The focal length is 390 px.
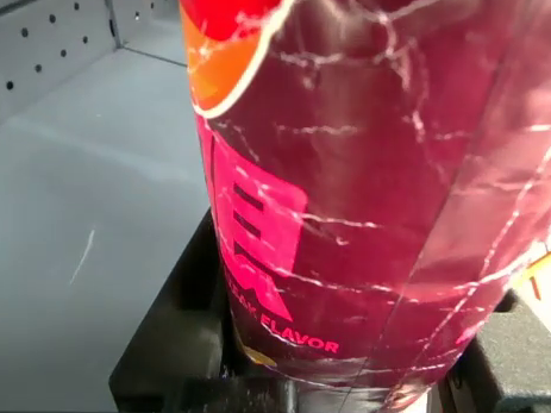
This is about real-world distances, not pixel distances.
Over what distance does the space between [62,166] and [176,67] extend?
0.128 meters

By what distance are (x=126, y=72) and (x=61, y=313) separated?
185 millimetres

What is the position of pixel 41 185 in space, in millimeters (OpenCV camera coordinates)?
(-117, -11, 200)

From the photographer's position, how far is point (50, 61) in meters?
0.264

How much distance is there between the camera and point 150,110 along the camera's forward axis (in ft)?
0.848

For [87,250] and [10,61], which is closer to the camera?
[87,250]

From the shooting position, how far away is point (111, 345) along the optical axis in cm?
15.4

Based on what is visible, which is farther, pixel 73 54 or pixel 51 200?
pixel 73 54

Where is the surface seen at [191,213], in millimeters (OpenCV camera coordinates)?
(-44, 4, 207)

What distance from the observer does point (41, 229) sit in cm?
18.3

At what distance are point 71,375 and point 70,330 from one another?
0.018 metres

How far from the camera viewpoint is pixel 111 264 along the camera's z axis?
17.8 centimetres

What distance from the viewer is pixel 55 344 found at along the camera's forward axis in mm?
151

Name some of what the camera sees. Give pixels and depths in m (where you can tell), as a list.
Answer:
- can [390,173]
- deck [32,232]: 0.181 m

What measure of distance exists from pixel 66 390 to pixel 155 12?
32.8 centimetres

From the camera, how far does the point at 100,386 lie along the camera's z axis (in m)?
0.145

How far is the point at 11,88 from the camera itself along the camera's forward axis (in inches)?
9.51
